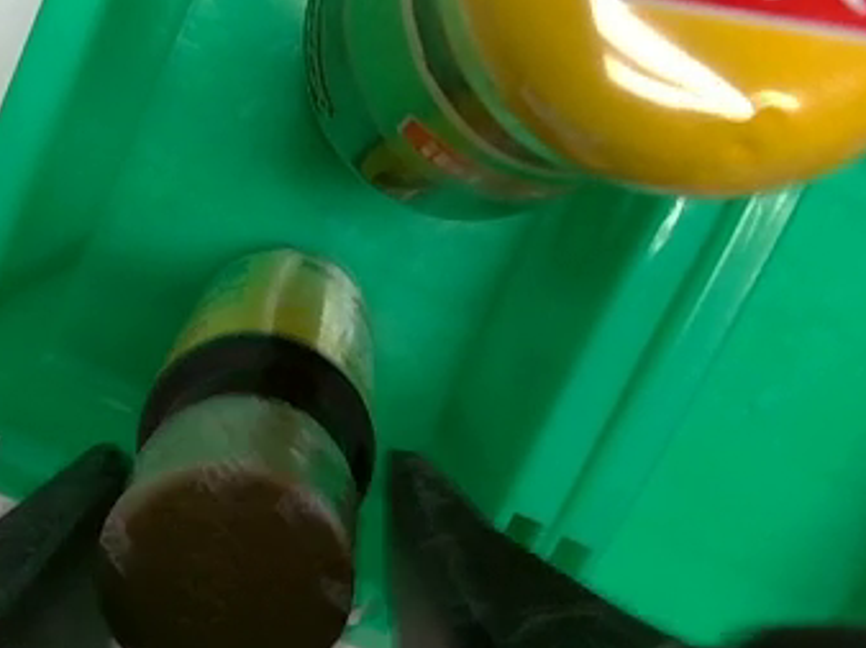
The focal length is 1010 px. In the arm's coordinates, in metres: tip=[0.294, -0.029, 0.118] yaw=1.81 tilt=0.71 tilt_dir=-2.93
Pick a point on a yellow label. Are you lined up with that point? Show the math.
Yellow label: pixel (290, 308)
Going straight down, the gripper lands at: (254, 471)
Error right in the image ≈ 0.005 m
Error up in the image ≈ 0.021 m
Image right, in the arm's axes = (cos(yaw), sin(yaw)) = (cos(1.81), sin(1.81)) = (-0.237, 0.972)
Image up, in the arm's axes = (-sin(yaw), cos(yaw)) = (-0.972, -0.237)
Move = error right × image right + error up × image up = 0.005 × (-0.237, 0.972) + 0.021 × (-0.972, -0.237) = (-0.022, 0.000) m
Goal = tip + move = (0.294, -0.029) + (-0.022, 0.000) = (0.272, -0.029) m
Length of the move = √((-0.022)² + 0.000²) = 0.022 m
Lined up (within 0.02 m)? 0.022 ≥ 0.02, so no
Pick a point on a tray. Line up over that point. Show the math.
Tray: pixel (826, 400)
Going straight down, the gripper lands at: (254, 471)
Error right in the image ≈ 0.142 m
Error up in the image ≈ -0.012 m, after correcting for the viewing angle (in raw pixels, the point is above the landing spot)
Image right, in the arm's axes = (cos(yaw), sin(yaw)) = (cos(1.81), sin(1.81)) = (-0.237, 0.972)
Image up, in the arm's axes = (-sin(yaw), cos(yaw)) = (-0.972, -0.237)
Move = error right × image right + error up × image up = 0.142 × (-0.237, 0.972) + (-0.012) × (-0.972, -0.237) = (-0.022, 0.141) m
Goal = tip + move = (0.294, -0.029) + (-0.022, 0.141) = (0.272, 0.112) m
Length of the move = √((-0.022)² + 0.141²) = 0.143 m
Lined up before moving (within 0.02 m)? 0.143 ≥ 0.02, so no
